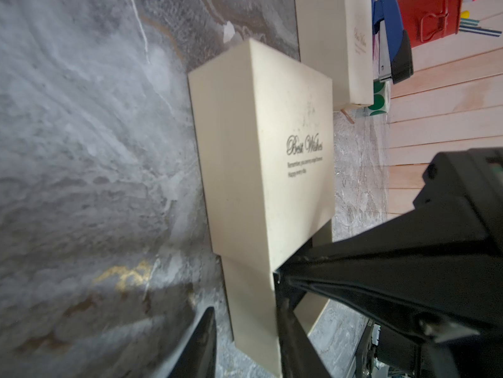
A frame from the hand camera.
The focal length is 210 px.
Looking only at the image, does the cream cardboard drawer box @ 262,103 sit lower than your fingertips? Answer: no
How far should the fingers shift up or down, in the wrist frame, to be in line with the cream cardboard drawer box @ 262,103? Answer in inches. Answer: 3.2 up
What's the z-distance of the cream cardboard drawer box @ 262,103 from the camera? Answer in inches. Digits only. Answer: 3.0
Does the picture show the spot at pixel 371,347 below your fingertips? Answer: yes
